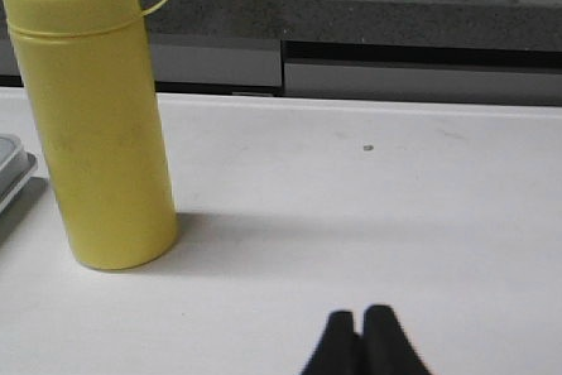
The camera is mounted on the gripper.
1. How far must the end effector move forward until its tips are level with the bottle at (76, 24), in centimetres? Reply in plain English.
Depth-wise, along the approach, the bottle at (76, 24) lies in front of the fingers by 19.5 cm.
2. State whether the bottle at (76, 24) appears left or right of the gripper. Reply in plain English.
Relative to the gripper, the bottle at (76, 24) is on the left.
3. Teleop check: in the wrist view, should I jog up or down to line up with the bottle at (76, 24), and how far, in centimetres? Reply in plain English.
From the hand camera's perspective, the bottle at (76, 24) is offset from the gripper centerline by 4.0 cm up.
